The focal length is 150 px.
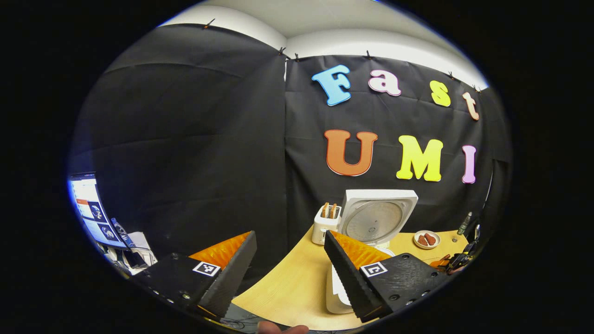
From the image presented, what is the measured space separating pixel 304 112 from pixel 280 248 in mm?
1093

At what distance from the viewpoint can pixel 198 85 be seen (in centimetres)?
40.9

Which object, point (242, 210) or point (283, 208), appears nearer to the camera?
point (242, 210)

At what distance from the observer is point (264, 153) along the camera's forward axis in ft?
2.55

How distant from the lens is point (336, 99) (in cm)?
78.9

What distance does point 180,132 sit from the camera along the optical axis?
414mm

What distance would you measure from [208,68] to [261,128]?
1.485 ft

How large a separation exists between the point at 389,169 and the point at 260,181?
73.3 centimetres

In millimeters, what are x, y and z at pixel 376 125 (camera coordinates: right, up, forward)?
(464, 278, 735)

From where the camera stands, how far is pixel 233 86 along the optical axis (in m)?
0.55

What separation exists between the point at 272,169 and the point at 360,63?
980 mm

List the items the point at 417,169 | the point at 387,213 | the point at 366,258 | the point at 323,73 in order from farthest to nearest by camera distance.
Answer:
the point at 323,73 → the point at 417,169 → the point at 387,213 → the point at 366,258

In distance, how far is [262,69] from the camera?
0.66m

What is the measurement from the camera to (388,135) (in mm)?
717

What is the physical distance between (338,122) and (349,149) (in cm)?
19.1

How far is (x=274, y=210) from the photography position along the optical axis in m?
0.88

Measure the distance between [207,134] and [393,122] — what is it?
0.96m

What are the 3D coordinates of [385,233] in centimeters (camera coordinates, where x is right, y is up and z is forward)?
(28.5, -23.8, 36.9)

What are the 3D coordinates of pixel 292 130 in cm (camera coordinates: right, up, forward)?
(-2.6, 26.6, 88.4)

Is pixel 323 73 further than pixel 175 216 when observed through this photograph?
Yes

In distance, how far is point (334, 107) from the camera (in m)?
0.80

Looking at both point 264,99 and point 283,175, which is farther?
point 283,175

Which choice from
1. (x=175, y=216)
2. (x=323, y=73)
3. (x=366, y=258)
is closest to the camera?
(x=366, y=258)
